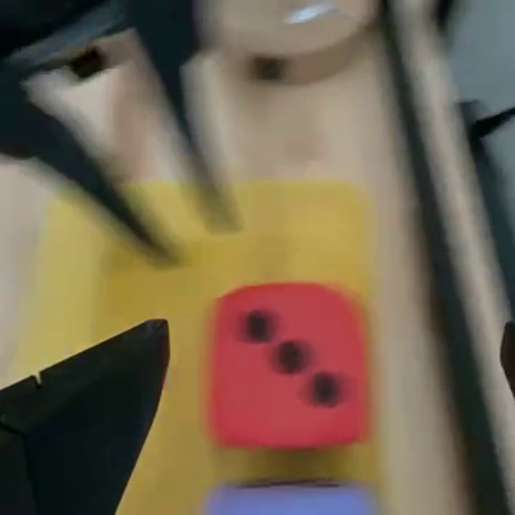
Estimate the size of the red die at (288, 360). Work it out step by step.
True span: about 7.5 cm
Edge pixels: (288, 283), (288, 448)
Span in pixels = 448 - 283 = 165 px
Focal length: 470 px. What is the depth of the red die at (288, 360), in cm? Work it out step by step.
Depth = focal length * true span / span in pixels = 470 * 7.5 / 165 = 21.4 cm
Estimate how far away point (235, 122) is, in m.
0.363
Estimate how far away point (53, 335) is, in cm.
30.3
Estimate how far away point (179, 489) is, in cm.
27.1
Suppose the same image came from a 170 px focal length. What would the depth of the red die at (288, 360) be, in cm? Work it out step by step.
Depth = focal length * true span / span in pixels = 170 * 7.5 / 165 = 7.7 cm
